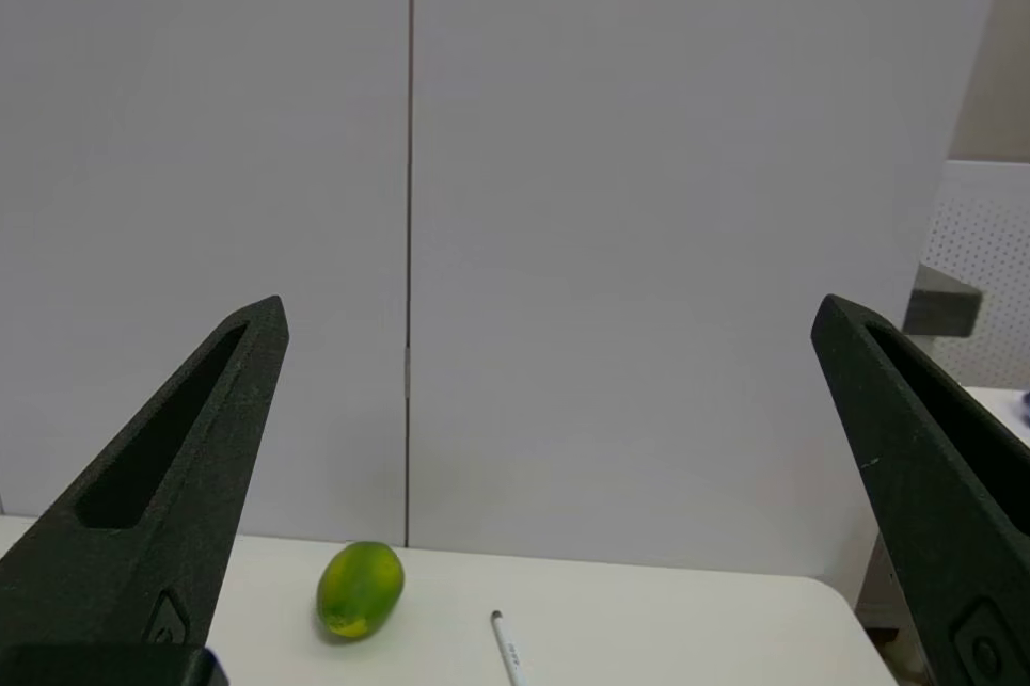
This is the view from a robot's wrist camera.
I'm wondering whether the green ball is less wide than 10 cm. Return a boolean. true
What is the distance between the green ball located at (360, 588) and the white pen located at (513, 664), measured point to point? 13.2 cm
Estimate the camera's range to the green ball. 53.4 cm
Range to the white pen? 53.4 cm
